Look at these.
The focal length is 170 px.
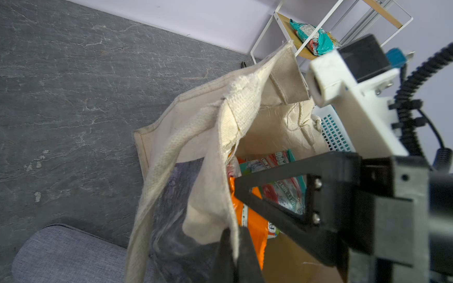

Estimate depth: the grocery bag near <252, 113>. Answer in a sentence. In this image, the depth of the grocery bag near <252, 113> is roughly 12.0 centimeters.
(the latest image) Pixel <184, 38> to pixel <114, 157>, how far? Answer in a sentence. Pixel <114, 157> lies at a distance from pixel <184, 38> of about 44.4 centimeters.
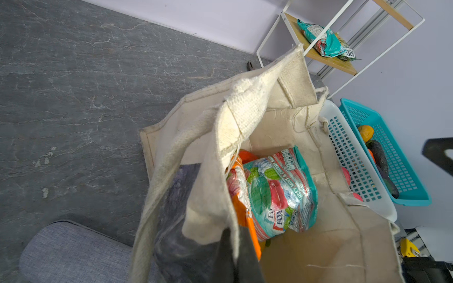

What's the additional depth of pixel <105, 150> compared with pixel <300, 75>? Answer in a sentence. Depth-wise, pixel <105, 150> exceeds pixel <300, 75> by 14.6 centimeters.
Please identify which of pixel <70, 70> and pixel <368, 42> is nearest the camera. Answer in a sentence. Comparing pixel <70, 70> and pixel <368, 42>, the smaller distance from the camera belongs to pixel <70, 70>.
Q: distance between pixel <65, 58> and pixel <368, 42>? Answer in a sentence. Between pixel <65, 58> and pixel <368, 42>, the distance is 106.3 centimeters.
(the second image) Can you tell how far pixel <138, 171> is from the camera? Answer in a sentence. Seen from the camera, pixel <138, 171> lies at a depth of 32.9 centimeters.
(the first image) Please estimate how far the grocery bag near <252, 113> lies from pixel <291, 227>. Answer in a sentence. The grocery bag near <252, 113> and pixel <291, 227> sit about 7.8 centimeters from each other.
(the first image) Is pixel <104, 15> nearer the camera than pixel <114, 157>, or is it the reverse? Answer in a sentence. When pixel <104, 15> and pixel <114, 157> are compared by distance to the camera, the closer is pixel <114, 157>.
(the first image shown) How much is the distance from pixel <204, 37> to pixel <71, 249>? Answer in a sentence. distance from pixel <204, 37> to pixel <71, 249> is roughly 64.0 centimeters
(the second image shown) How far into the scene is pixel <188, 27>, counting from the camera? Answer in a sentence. The distance between the lens and pixel <188, 27> is 59.5 centimeters.
